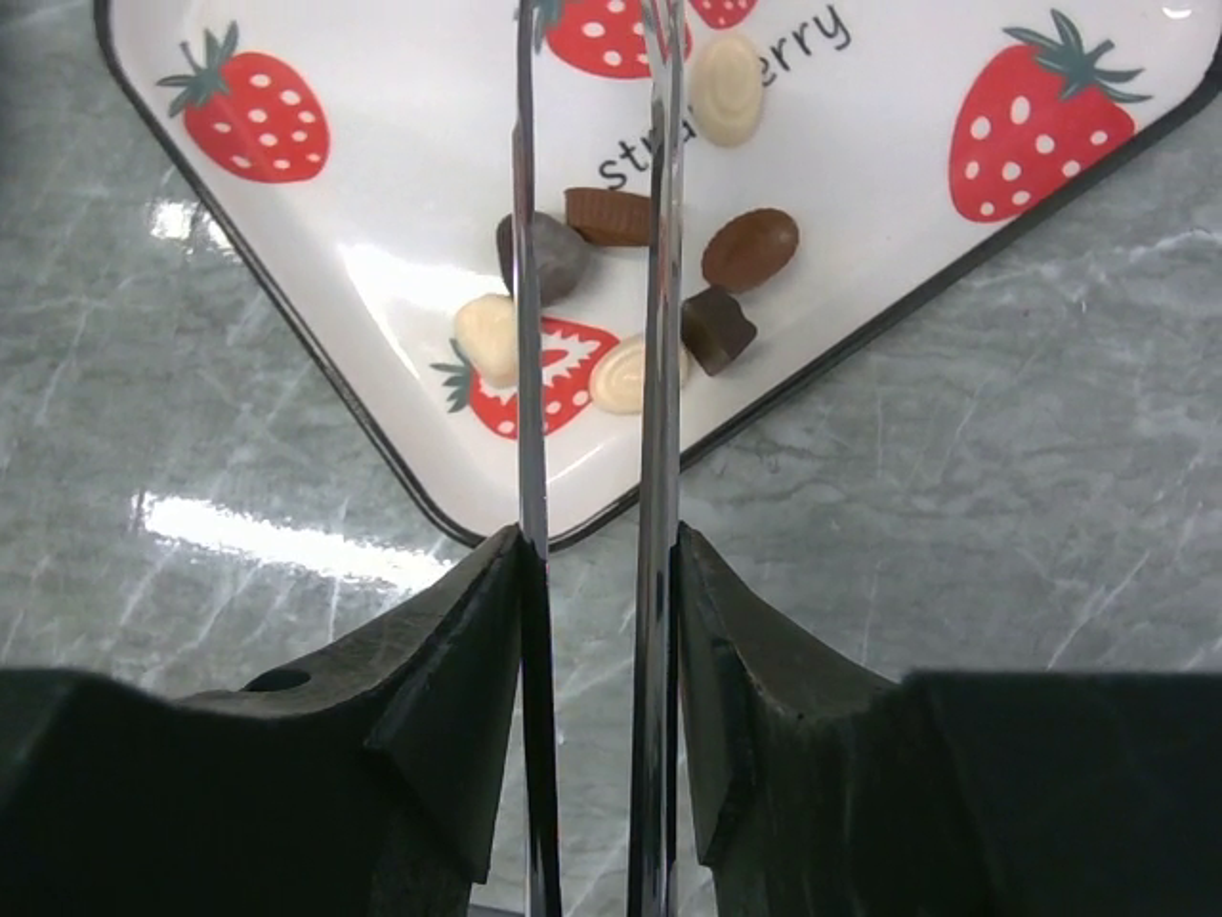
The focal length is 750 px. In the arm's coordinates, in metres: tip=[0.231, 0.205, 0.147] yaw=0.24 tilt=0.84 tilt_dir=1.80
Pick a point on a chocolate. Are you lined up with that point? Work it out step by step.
Chocolate: at (753, 247)
Spot straight below the gripper: (612, 492)
Offset right in the picture ≈ 0.049 m
Offset up in the picture ≈ 0.086 m
Picture right, in the arm's axes = (cos(yaw), sin(yaw)) = (cos(0.24), sin(0.24)) = (0.971, 0.238)
Picture up, in the arm's axes = (-sin(yaw), cos(yaw)) = (-0.238, 0.971)
Move = offset right · picture right + offset up · picture up = 0.049 · (0.971, 0.238) + 0.086 · (-0.238, 0.971) = (0.027, 0.095) m
Target = tip + move = (0.231, 0.205) + (0.027, 0.095) = (0.258, 0.300) m
Length of the move = √(0.027² + 0.095²) = 0.099 m
Lined up (within 0.02 m)? 0.099 ≥ 0.02, so no
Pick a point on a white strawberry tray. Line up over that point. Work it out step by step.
White strawberry tray: at (337, 132)
Spot straight below the gripper: (612, 492)
Offset right in the picture ≈ -0.102 m
Offset up in the picture ≈ 0.132 m
Picture right, in the arm's axes = (cos(yaw), sin(yaw)) = (cos(0.24), sin(0.24)) = (0.971, 0.238)
Picture up, in the arm's axes = (-sin(yaw), cos(yaw)) = (-0.238, 0.971)
Move = offset right · picture right + offset up · picture up = -0.102 · (0.971, 0.238) + 0.132 · (-0.238, 0.971) = (-0.130, 0.104) m
Target = tip + move = (0.231, 0.205) + (-0.130, 0.104) = (0.101, 0.309) m
Length of the move = √((-0.130)² + 0.104²) = 0.166 m
Already lined up (within 0.02 m)? 0.166 ≥ 0.02, so no
